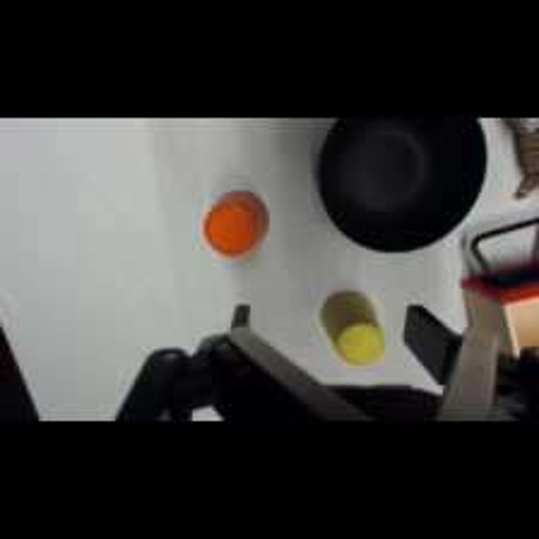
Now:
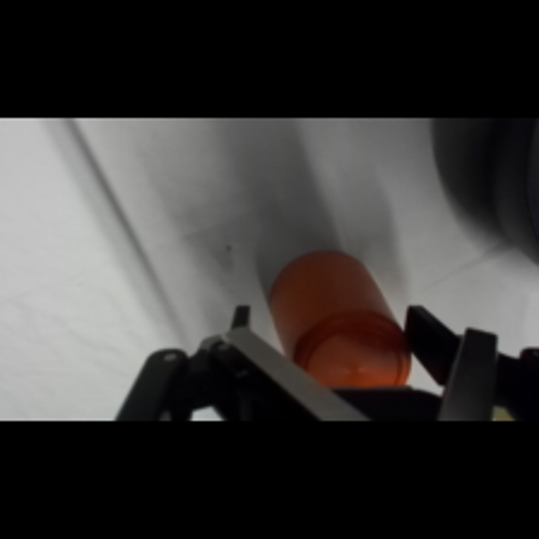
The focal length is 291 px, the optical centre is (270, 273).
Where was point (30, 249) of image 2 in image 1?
[94, 144]
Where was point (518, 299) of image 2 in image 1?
[340, 247]
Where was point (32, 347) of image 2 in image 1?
[76, 199]
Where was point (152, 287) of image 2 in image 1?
[152, 184]
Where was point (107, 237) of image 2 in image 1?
[136, 149]
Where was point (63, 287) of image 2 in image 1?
[105, 170]
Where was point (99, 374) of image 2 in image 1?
[109, 226]
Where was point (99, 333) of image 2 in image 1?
[116, 202]
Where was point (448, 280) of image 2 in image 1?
[307, 226]
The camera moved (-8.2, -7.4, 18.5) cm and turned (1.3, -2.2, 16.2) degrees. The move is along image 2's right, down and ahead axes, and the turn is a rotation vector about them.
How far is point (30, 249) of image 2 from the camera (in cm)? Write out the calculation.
In image 1: (94, 144)
Lens distortion: small
Corrected for the turn = (94, 144) rotated by (-1.3, 2.2, -16.2) degrees = (83, 205)
Disparity in x = 83 − 30 = 53 px
Pixels from centre = 83 − 270 = -187 px
Depth = (focal length × move right − pixels from centre × move ahead) ÷ disparity = (291 × (-8.2) − (-187) × 18.5) ÷ 53 = (-2386.2 − (-3459.5)) ÷ 53 = 1073.3 ÷ 53 = 20.3 cm
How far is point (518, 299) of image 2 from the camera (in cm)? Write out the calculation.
In image 1: (340, 247)
Lens distortion: small
Corrected for the turn = (340, 247) rotated by (-1.3, 2.2, -16.2) degrees = (342, 233)
Disparity in x = 342 − 518 = -176 px
Pixels from centre = 342 − 270 = 72 px
Depth = (focal length × move right − pixels from centre × move ahead) ÷ disparity = (291 × (-8.2) − 72 × 18.5) ÷ (-176) = (-2386.2 − 1332) ÷ (-176) = -3718.2 ÷ (-176) = 21.1 cm
